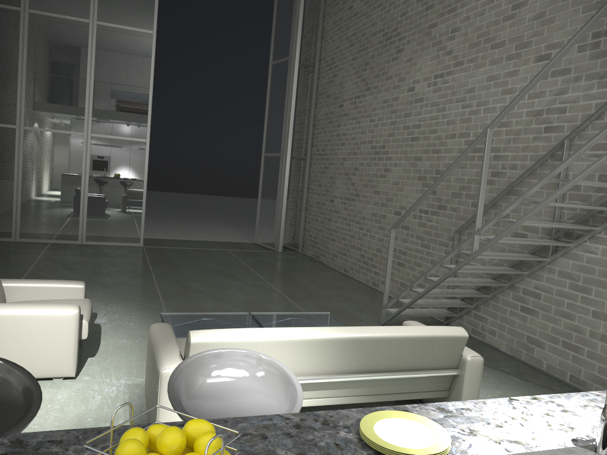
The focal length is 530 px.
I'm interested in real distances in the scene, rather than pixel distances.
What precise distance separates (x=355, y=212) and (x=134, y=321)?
4.54 m

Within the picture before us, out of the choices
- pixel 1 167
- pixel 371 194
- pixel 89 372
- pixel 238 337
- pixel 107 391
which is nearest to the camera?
pixel 238 337

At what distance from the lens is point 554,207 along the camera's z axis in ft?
15.7

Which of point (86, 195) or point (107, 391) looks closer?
point (107, 391)

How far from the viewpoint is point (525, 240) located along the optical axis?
4469 mm

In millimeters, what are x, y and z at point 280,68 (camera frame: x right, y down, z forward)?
(-492, -3347, 11056)

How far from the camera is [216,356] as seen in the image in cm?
194

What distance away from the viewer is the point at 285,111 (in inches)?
425

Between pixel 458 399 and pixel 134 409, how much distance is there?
212 centimetres

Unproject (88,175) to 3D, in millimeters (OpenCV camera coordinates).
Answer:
(-3918, -954, 9559)

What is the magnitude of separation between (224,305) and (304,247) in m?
4.96

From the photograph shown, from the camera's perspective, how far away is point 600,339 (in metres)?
4.35

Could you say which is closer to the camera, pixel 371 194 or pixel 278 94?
pixel 371 194

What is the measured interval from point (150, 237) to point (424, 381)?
893 cm

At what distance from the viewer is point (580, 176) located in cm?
352

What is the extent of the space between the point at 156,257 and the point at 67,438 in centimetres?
815

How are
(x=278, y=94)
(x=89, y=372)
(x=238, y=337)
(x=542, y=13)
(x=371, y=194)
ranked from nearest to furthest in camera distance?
(x=238, y=337)
(x=89, y=372)
(x=542, y=13)
(x=371, y=194)
(x=278, y=94)

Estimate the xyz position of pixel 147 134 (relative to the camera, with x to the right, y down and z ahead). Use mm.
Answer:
(-2907, -1744, 9822)

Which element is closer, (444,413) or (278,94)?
(444,413)

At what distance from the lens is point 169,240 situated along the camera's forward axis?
1117 centimetres

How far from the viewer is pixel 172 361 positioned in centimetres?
285

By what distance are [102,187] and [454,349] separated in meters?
7.96

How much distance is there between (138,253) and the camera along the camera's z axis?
9.23m
